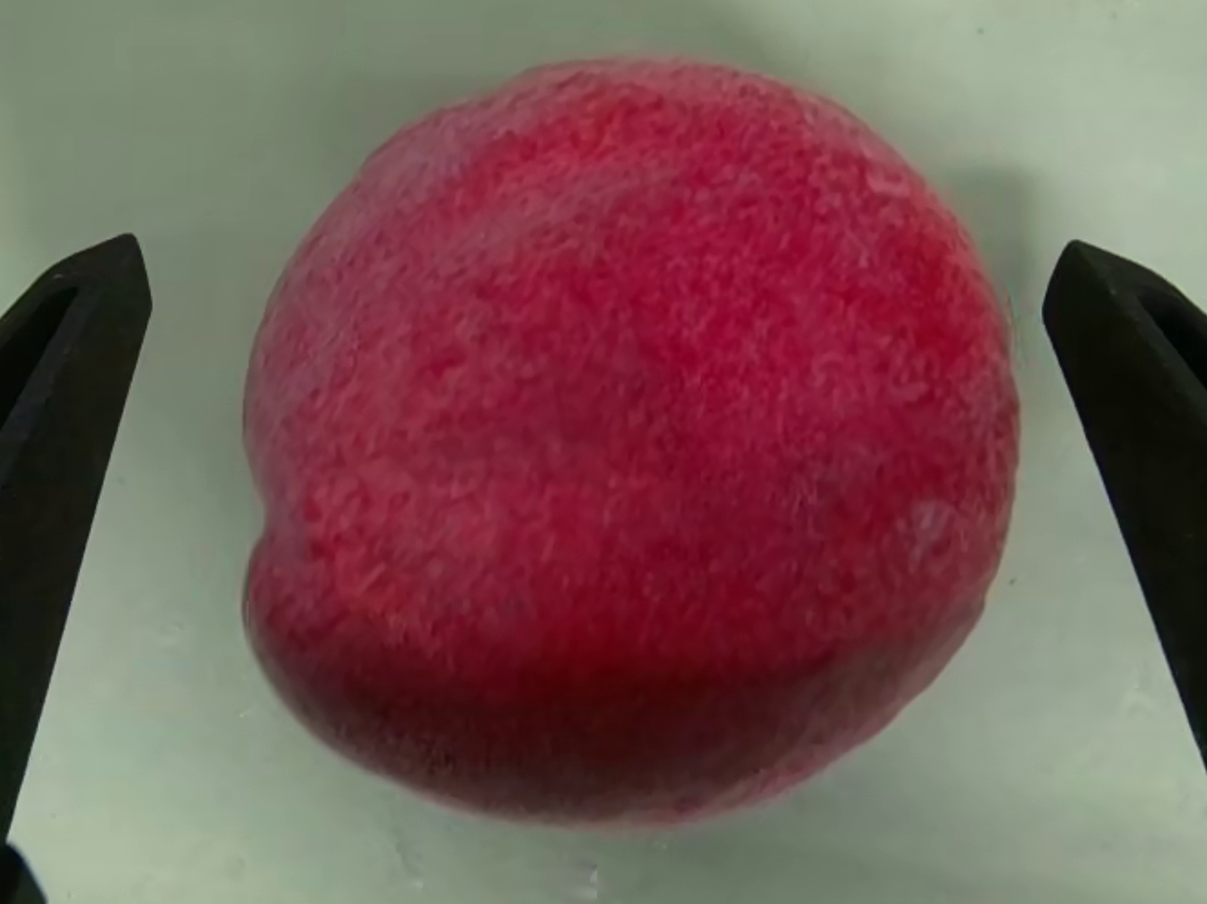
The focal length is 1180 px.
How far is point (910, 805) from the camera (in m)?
0.153
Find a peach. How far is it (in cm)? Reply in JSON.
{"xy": [632, 434], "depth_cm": 7.8}
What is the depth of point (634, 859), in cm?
16.1
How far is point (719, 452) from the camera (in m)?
0.079
